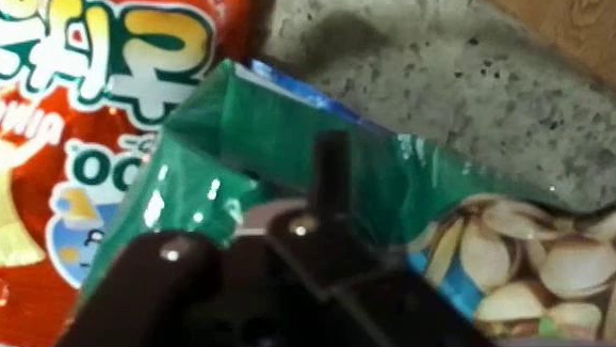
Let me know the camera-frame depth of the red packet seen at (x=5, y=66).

The depth is 213 mm.

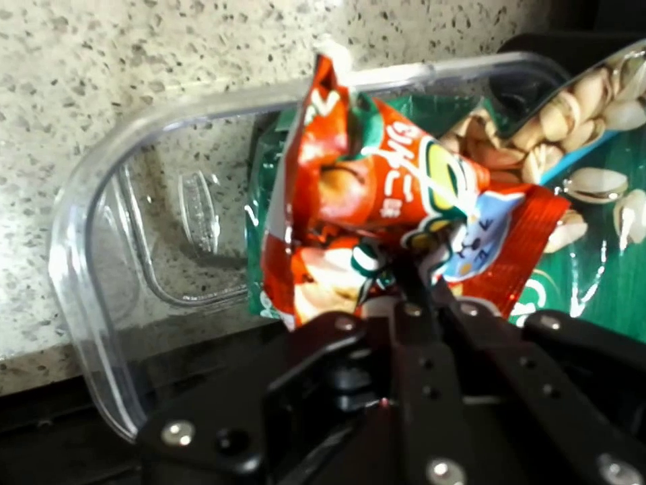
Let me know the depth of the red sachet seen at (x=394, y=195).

The depth is 135 mm.

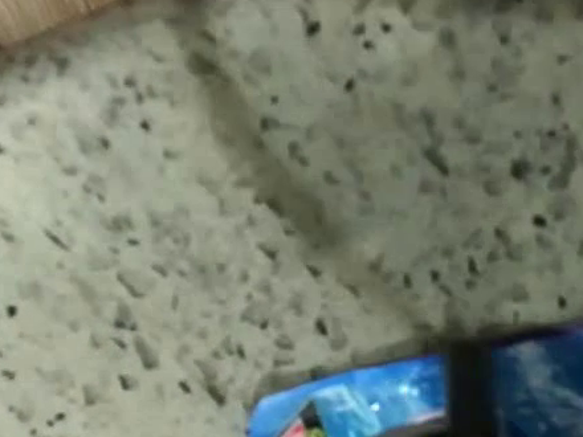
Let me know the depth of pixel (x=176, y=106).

The depth is 166 mm.

